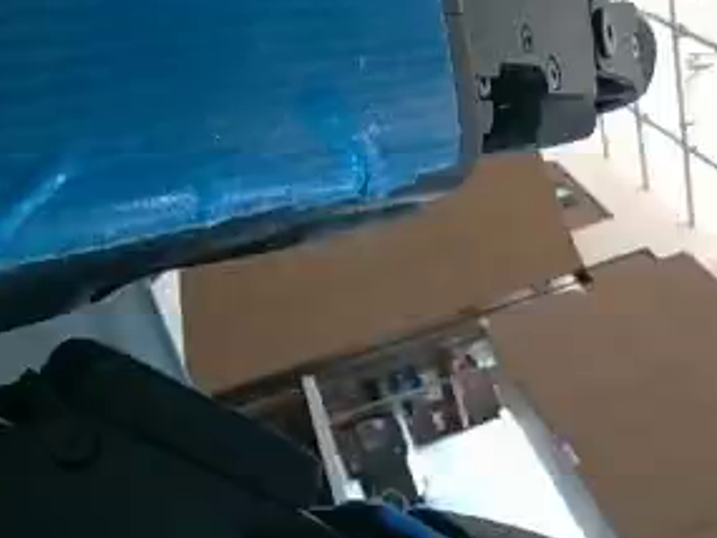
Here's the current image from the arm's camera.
- Pixel (x=549, y=463) vs pixel (x=499, y=194): is the first one farther from the camera? Reply YES or NO.
= NO
- Which of pixel (x=549, y=514) and pixel (x=330, y=433) is at the front, depth-wise?
= pixel (x=549, y=514)
- How far back from the lens is pixel (x=620, y=491) in feet? Just the number.
= 9.7
- Depth estimate for pixel (x=423, y=451), please. (in feet) Just the number.
= 12.0
- What's the depth to pixel (x=562, y=406) in feet? Just the number.
= 11.1
- Let me check the distance from pixel (x=549, y=463) to pixel (x=499, y=194). (in feet) Just the number.
= 4.8
